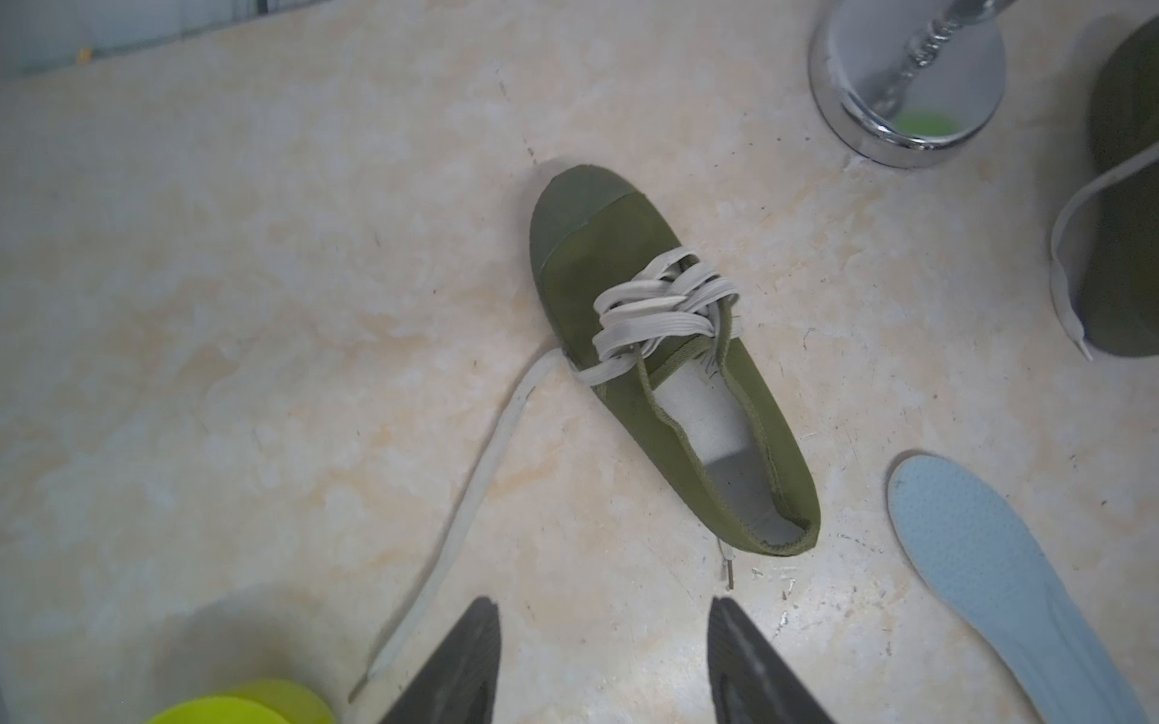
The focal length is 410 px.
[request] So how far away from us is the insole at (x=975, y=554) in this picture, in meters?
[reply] 0.278 m or so.
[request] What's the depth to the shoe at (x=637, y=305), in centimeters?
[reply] It's about 20.2 cm away.
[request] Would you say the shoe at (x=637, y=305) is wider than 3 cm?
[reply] yes
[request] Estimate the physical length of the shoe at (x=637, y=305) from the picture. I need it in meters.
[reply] It's 0.245 m long.
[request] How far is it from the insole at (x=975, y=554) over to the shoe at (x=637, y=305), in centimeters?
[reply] I'd say 29.3 cm.
